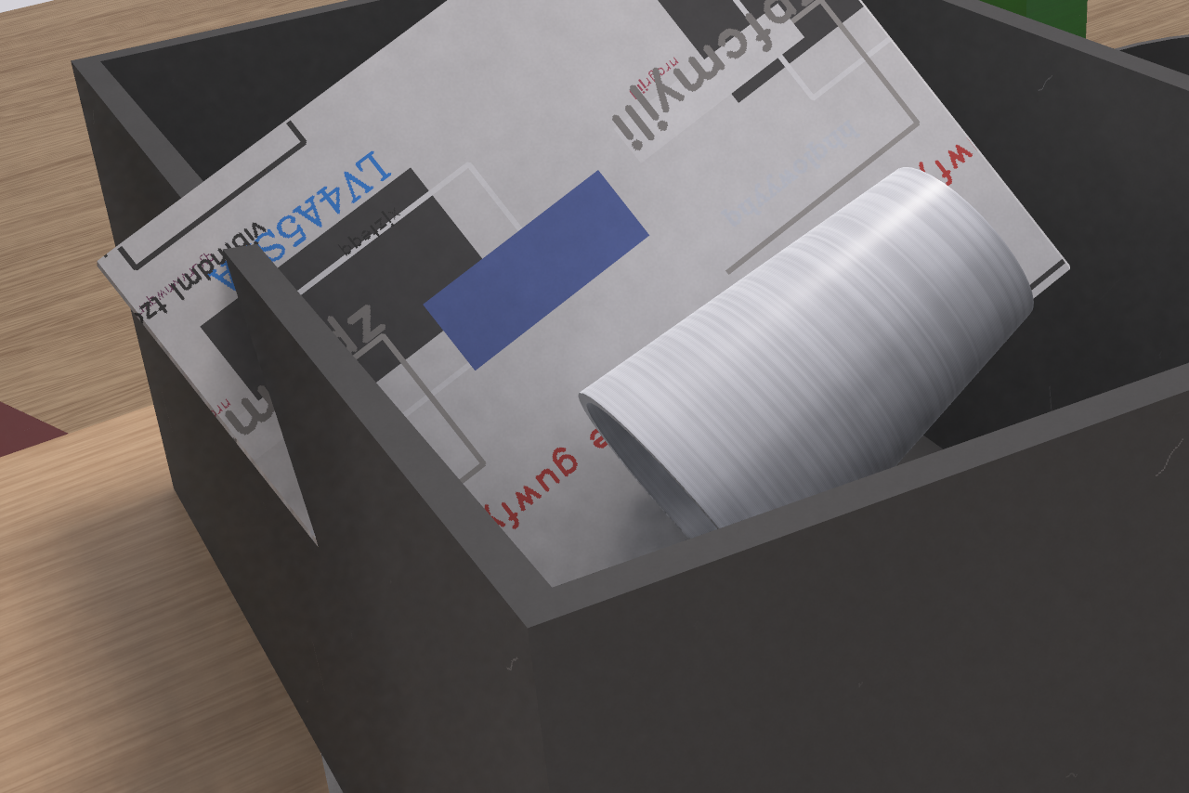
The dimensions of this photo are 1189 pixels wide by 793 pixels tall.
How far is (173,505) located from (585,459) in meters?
0.27

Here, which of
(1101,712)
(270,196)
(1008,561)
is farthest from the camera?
(270,196)

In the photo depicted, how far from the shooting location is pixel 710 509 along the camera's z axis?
1.261 feet

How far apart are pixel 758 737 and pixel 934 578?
0.145ft

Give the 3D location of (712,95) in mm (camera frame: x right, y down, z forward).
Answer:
(30, -78, 459)

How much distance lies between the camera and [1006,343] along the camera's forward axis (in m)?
0.59

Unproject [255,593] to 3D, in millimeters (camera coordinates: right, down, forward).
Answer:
(-107, 62, 563)

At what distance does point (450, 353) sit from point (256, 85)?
21.6cm

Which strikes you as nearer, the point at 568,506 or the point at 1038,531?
the point at 1038,531

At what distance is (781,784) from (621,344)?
0.15 m

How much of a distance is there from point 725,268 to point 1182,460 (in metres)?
0.14

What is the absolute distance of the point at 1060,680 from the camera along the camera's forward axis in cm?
35.9

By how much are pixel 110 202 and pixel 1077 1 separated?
2807mm

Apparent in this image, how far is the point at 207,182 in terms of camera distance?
17.54 inches

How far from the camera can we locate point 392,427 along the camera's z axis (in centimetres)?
35.6

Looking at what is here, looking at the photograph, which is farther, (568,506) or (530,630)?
(568,506)

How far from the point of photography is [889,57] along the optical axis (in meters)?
0.46

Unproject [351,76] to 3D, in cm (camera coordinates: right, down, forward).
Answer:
(-6.2, -8.1, 45.1)

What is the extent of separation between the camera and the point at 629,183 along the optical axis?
456 millimetres

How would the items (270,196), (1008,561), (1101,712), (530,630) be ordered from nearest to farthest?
(530,630), (1008,561), (1101,712), (270,196)

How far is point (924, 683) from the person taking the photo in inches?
13.44

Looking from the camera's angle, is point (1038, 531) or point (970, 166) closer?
point (1038, 531)

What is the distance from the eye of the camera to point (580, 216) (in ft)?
1.49
